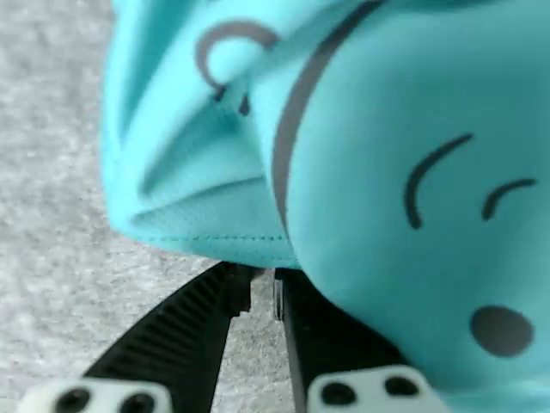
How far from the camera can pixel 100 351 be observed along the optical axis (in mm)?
141

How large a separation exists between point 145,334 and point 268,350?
0.061 metres

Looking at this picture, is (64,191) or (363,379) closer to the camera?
(363,379)

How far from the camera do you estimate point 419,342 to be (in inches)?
3.43

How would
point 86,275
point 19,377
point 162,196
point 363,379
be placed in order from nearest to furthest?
point 363,379, point 162,196, point 86,275, point 19,377

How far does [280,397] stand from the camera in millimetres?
152

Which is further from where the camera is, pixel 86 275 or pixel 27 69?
pixel 86 275

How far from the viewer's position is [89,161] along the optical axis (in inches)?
4.02

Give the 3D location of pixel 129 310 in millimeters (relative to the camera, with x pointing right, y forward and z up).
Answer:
(-45, 129, -35)

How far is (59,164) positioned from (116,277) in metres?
0.039

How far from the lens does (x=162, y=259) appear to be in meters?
0.118

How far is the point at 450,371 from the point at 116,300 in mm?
98

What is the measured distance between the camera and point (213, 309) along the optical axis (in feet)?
0.329

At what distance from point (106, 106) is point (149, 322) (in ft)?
0.170

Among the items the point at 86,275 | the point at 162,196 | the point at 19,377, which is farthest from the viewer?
the point at 19,377

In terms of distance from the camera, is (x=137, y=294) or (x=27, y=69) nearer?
(x=27, y=69)

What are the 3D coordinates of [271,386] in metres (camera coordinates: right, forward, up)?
(0.002, 0.149, -0.070)

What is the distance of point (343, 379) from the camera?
0.246 feet

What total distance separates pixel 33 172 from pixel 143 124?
38 mm

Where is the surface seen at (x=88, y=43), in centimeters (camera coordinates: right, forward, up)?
(-4.0, 8.8, 3.5)

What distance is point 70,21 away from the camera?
85mm

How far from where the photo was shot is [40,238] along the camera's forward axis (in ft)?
0.376

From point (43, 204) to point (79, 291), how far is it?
32 millimetres
